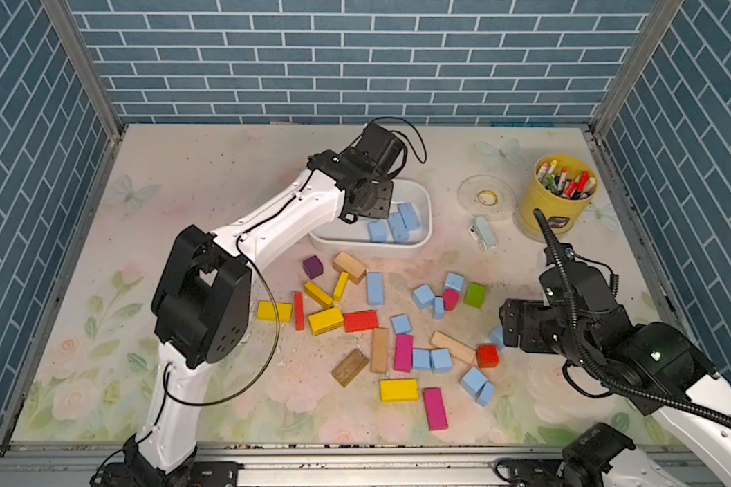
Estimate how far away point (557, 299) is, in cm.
58.7
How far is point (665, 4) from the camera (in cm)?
99.6
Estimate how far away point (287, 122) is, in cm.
126.0
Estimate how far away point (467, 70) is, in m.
1.145
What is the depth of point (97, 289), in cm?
96.8
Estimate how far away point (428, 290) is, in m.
0.930
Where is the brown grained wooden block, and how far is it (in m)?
(345, 373), 0.851 m
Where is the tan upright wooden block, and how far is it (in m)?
(380, 346), 0.888 m
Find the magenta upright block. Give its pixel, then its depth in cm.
(403, 345), 89.2 cm
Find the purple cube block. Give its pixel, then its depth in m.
(313, 268), 0.972 m
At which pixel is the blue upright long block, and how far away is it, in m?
(374, 280), 0.967 m
